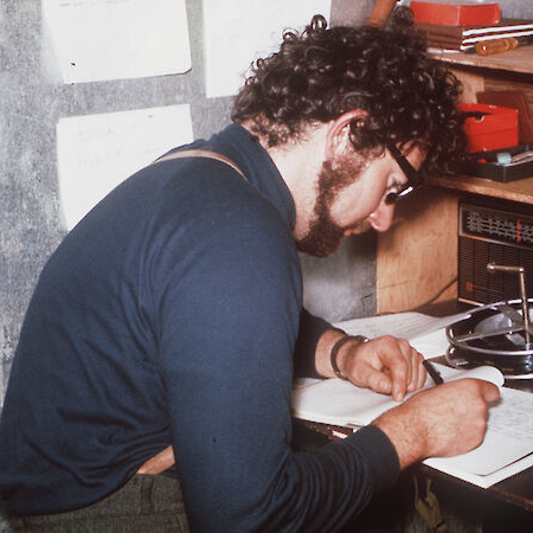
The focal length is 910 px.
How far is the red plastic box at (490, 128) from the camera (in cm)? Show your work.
Endpoints: (462, 128), (519, 128)
Actual span ~ 13.3 cm
Span in pixels = 519 - 462 = 57 px
Distance from the camera = focal length * actual span / span in pixels = 910 * 13.3 / 57 = 212.3 cm
